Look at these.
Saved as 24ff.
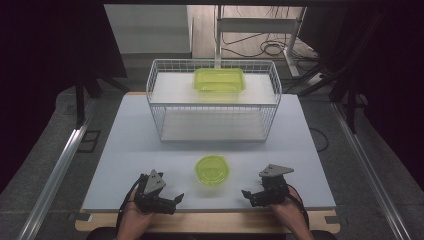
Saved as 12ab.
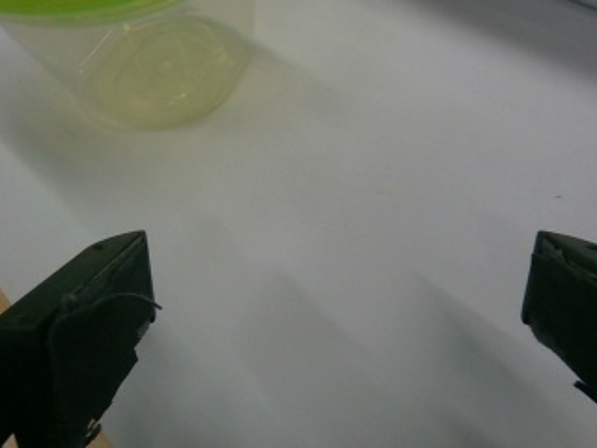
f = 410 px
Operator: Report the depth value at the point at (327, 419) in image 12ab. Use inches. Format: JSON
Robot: {"estimate_in": 4.3}
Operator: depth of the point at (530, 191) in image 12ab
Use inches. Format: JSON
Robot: {"estimate_in": 5.4}
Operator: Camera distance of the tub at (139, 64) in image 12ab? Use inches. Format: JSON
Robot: {"estimate_in": 7.2}
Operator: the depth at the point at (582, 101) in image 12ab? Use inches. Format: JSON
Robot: {"estimate_in": 6.1}
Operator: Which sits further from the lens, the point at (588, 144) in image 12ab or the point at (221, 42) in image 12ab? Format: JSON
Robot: {"estimate": "point at (221, 42) in image 12ab"}
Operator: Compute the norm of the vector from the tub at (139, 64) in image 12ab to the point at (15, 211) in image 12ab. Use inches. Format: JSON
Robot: {"estimate_in": 3.2}
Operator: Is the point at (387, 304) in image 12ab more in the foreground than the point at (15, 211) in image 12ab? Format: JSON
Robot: {"estimate": true}
